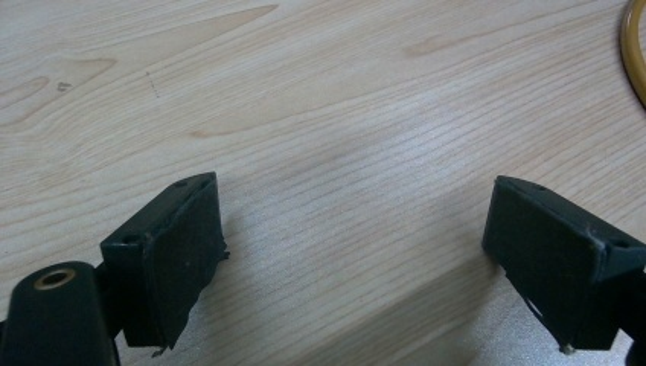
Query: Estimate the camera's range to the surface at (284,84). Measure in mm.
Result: About 192mm from the camera.
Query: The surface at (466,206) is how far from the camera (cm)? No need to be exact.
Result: Roughly 13cm from the viewpoint.
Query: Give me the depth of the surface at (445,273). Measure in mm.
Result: It's 112mm away.
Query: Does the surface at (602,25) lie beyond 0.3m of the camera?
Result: No.
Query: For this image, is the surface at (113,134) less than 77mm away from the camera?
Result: No.
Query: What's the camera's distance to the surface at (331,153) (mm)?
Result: 155mm from the camera.
